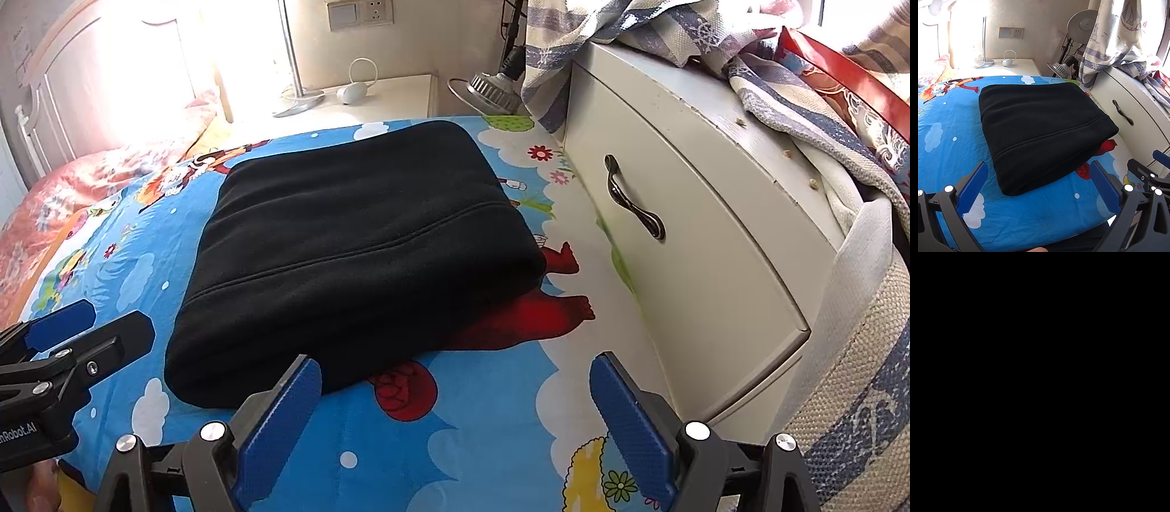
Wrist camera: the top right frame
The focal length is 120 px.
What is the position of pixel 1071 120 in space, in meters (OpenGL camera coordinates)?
(0.076, 0.014, -0.339)

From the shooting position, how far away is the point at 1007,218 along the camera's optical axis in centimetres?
18.9

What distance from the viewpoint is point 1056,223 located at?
197 mm

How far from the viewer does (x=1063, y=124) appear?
12.77 inches

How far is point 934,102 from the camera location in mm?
348

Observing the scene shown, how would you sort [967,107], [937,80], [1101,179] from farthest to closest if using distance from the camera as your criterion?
[937,80]
[967,107]
[1101,179]

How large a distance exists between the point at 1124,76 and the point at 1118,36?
8.02 inches

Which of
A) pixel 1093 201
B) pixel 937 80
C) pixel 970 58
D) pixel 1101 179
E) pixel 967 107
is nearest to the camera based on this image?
pixel 1101 179

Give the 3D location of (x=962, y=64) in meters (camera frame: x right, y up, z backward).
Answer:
(-0.567, 0.441, -0.657)

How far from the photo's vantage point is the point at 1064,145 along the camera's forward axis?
263 mm

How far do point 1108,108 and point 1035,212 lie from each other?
0.486m

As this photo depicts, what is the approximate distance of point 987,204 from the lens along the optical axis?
0.197 metres

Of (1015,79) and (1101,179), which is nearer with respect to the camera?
(1101,179)

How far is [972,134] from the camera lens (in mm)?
297

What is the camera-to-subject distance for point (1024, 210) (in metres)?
0.206

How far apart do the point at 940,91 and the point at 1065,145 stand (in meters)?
0.562

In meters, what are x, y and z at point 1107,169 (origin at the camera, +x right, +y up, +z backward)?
(0.193, -0.130, -0.324)

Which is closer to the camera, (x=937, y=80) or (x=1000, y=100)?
(x=1000, y=100)

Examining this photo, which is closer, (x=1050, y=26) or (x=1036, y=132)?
(x=1036, y=132)

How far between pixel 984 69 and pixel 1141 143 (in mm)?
850

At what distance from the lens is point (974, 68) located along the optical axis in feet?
2.045

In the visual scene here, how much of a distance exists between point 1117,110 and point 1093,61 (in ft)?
0.811

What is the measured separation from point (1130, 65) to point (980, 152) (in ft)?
2.094
